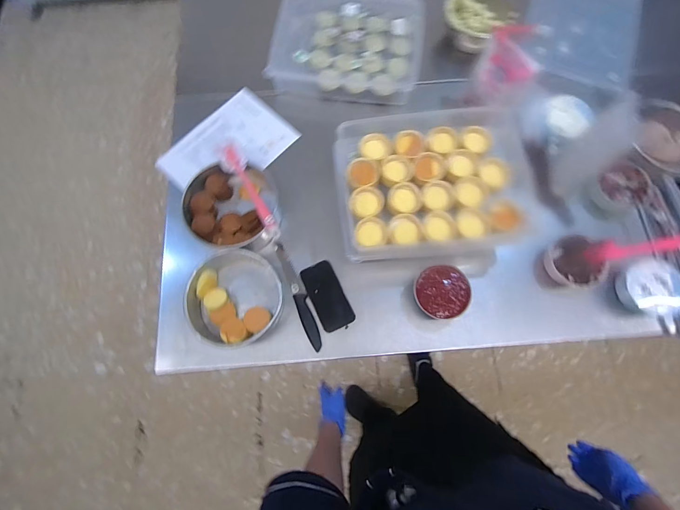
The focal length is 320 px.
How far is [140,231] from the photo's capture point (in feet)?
4.893

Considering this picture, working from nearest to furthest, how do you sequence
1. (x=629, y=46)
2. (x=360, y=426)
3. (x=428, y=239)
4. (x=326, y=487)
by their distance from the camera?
(x=326, y=487) → (x=428, y=239) → (x=629, y=46) → (x=360, y=426)

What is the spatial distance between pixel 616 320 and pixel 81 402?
1839mm

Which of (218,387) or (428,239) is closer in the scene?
(428,239)

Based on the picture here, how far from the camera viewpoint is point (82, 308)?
4.636 feet

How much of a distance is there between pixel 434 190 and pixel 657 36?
160.1 centimetres

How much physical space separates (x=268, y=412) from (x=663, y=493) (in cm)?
155.7

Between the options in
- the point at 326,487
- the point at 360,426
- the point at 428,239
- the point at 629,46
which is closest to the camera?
the point at 326,487

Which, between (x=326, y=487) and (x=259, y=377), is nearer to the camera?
(x=326, y=487)

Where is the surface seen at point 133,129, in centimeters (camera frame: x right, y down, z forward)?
(-104.2, -63.7, 162.8)

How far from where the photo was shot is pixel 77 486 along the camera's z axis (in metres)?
1.240

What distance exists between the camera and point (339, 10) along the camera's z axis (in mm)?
836

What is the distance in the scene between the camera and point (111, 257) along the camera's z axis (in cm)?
146.2

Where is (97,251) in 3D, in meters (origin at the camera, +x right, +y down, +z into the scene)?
(-1.102, -0.018, 1.464)

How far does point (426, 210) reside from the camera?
25.78 inches

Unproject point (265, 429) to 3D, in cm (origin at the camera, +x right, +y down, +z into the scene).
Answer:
(-30.2, 70.7, 130.4)

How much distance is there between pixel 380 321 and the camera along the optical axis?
67.2 cm

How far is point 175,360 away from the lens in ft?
2.195

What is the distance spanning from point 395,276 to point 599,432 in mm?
1263

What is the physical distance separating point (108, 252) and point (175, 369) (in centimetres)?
109.3

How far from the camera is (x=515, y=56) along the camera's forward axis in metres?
0.664

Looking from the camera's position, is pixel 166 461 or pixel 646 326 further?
pixel 166 461

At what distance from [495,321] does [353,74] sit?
677 millimetres
